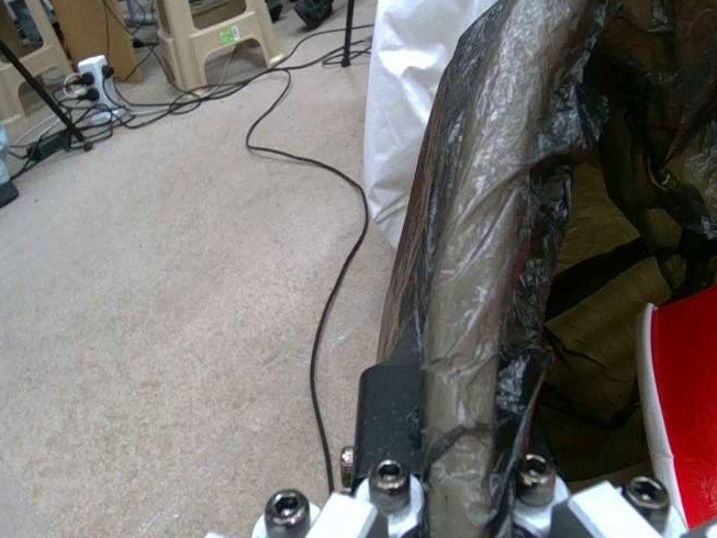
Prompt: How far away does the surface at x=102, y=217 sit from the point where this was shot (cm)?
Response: 121.8 centimetres

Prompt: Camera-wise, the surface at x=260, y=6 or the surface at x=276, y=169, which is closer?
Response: The surface at x=276, y=169

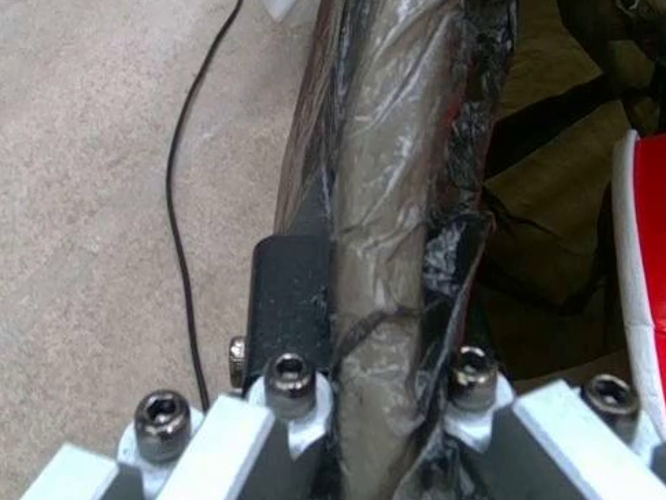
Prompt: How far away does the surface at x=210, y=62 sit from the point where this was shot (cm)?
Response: 79.1 centimetres

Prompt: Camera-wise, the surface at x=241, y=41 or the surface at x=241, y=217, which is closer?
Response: The surface at x=241, y=217

